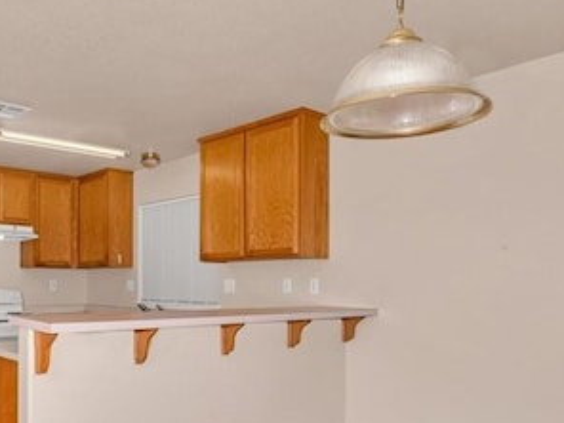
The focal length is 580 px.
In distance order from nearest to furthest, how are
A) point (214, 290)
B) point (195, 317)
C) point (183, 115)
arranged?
point (195, 317)
point (183, 115)
point (214, 290)

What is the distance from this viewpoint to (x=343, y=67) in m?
3.52

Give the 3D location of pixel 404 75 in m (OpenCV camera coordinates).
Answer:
(0.31, -0.35, 1.71)

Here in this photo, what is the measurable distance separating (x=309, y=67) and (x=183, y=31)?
86 cm

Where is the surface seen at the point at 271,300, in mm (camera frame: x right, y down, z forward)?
(-99, 710, 4612)

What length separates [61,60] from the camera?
121 inches

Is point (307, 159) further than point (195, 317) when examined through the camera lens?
Yes

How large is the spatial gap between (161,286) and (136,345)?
2.93m

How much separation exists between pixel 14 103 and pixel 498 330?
331 cm

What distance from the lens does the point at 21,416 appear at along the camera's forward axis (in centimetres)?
230

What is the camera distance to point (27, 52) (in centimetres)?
294

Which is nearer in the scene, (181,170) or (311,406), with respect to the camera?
(311,406)

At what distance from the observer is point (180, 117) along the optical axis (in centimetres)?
423

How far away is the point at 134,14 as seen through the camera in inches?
105

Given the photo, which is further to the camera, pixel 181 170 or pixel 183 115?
pixel 181 170

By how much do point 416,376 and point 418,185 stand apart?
1.21 m

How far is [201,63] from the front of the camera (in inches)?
130

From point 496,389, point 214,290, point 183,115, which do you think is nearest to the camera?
point 496,389

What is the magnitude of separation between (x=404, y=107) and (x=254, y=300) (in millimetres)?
2778

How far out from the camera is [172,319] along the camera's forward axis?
2841 millimetres

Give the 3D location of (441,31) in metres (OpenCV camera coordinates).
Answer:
(0.72, -0.84, 3.15)

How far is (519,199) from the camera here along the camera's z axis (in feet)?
11.7

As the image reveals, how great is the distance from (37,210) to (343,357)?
3.54 metres
